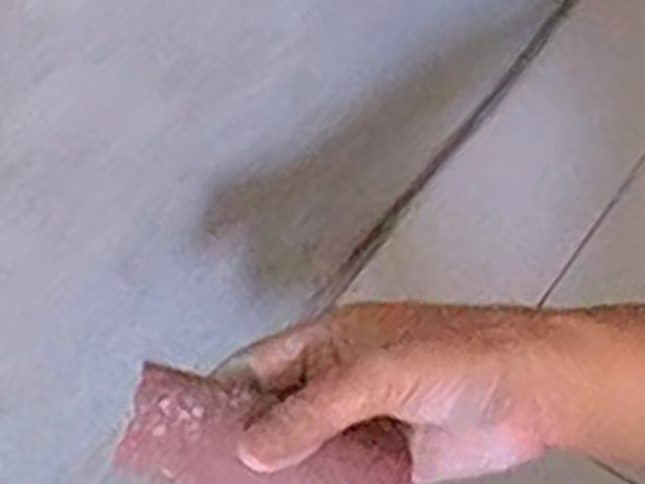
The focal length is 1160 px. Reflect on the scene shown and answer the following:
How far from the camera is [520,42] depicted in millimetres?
769

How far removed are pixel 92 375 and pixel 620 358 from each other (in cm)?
23.9

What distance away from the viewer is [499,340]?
397 millimetres

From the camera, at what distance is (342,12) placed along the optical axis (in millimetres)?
550

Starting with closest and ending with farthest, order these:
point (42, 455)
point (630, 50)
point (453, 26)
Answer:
point (42, 455) → point (453, 26) → point (630, 50)

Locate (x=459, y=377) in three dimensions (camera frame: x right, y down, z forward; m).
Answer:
(0.047, 0.047, 0.395)

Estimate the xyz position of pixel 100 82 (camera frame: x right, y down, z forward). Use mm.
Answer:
(-79, -57, 419)

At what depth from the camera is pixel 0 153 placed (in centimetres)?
39.1

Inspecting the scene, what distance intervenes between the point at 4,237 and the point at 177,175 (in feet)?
0.313

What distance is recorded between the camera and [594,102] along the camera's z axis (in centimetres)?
99.9

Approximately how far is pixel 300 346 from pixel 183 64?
0.121 m

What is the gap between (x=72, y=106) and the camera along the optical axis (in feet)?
1.353

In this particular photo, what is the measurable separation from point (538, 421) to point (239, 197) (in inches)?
8.03

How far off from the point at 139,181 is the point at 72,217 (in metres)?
0.036

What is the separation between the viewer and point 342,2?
1.789ft

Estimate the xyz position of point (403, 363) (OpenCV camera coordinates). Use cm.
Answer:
(2.8, 4.2, 39.2)

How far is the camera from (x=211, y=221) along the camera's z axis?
0.542 metres

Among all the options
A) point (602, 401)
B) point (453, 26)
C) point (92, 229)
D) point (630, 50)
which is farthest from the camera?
point (630, 50)

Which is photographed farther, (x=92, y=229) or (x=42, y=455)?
(x=42, y=455)

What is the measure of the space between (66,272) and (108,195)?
1.36 inches

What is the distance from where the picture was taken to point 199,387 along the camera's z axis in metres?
0.402

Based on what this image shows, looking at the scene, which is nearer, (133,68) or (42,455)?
(133,68)

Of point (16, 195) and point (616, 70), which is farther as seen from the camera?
point (616, 70)
